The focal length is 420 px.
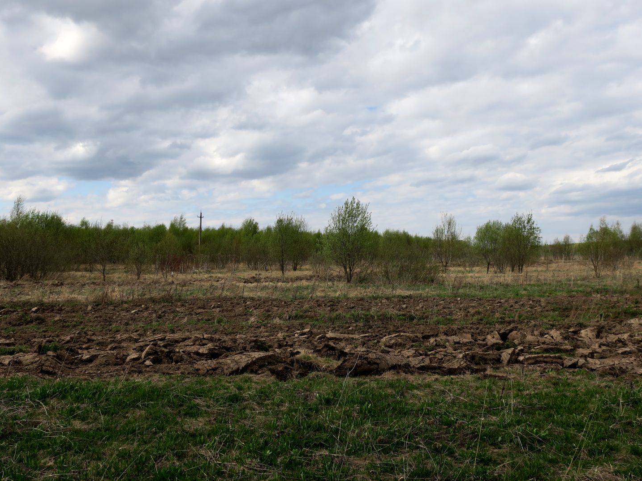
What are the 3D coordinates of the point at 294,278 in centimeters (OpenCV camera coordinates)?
(-182, 263, 2860)

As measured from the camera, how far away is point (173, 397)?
5497 mm

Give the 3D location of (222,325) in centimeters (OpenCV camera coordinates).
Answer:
(-274, 237, 1157)

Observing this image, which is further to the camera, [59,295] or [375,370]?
[59,295]

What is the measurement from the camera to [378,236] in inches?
1410

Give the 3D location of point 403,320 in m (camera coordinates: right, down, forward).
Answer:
(2.45, 2.36, 12.27)

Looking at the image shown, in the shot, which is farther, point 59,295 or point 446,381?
point 59,295

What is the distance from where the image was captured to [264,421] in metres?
4.92

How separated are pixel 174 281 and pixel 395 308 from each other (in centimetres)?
1604

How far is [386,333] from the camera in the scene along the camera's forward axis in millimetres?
10495

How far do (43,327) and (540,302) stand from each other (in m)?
16.0

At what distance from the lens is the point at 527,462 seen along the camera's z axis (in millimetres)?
4131

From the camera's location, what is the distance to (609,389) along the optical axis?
6.10 meters

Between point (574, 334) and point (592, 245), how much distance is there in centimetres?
2416

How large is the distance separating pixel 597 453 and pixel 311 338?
20.6 feet

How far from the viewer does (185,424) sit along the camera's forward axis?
15.9ft

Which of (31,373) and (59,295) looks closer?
(31,373)

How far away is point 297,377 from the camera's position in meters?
6.84

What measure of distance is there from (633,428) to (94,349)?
893 centimetres

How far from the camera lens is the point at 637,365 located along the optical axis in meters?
7.40

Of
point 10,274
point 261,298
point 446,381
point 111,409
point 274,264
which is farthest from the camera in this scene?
point 274,264

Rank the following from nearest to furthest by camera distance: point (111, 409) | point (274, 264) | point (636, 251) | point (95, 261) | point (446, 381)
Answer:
point (111, 409) → point (446, 381) → point (95, 261) → point (274, 264) → point (636, 251)

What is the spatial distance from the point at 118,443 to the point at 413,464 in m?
3.05
